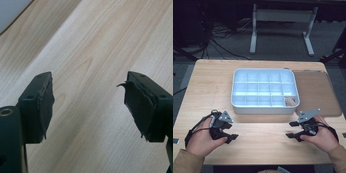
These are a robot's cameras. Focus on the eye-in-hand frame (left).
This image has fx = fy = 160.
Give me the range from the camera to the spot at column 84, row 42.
17.6 cm
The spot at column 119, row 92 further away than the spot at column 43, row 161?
yes
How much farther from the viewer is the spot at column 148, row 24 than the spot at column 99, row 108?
3.0 cm
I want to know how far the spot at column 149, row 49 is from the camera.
18.5 cm
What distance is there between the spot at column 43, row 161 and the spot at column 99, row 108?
7.3 cm
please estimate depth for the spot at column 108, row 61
17.5 cm
